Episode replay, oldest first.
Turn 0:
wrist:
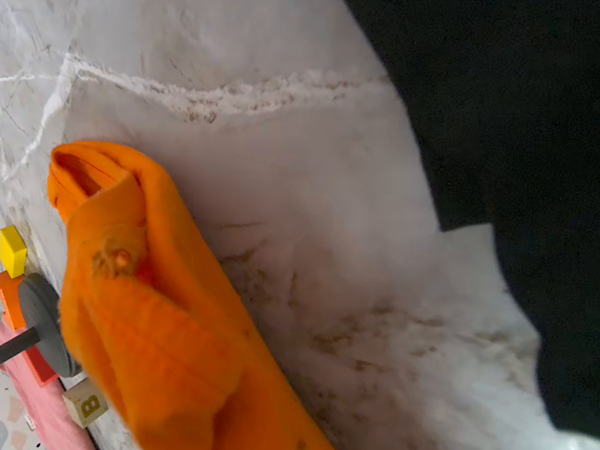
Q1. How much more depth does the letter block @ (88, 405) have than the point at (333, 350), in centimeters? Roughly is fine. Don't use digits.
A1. Twenty centimetres.

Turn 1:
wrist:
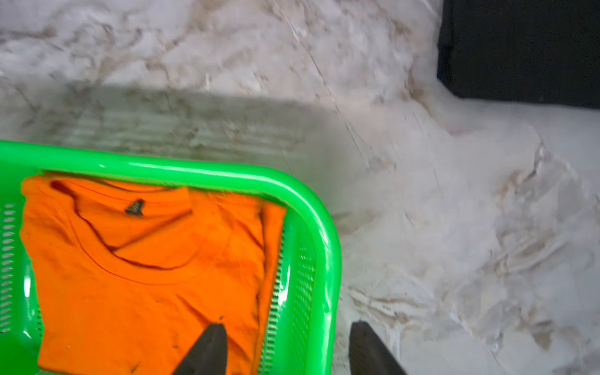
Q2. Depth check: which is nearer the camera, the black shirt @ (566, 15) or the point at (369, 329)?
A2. The point at (369, 329).

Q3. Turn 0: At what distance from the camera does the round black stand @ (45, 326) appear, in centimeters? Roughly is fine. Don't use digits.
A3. Thirty-six centimetres.

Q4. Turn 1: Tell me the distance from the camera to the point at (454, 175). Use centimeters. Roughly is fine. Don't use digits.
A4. Twenty-nine centimetres.

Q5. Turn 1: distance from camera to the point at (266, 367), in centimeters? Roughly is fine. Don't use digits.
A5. Thirty-one centimetres.

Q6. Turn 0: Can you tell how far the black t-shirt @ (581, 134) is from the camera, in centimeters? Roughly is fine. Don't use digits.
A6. Eight centimetres.

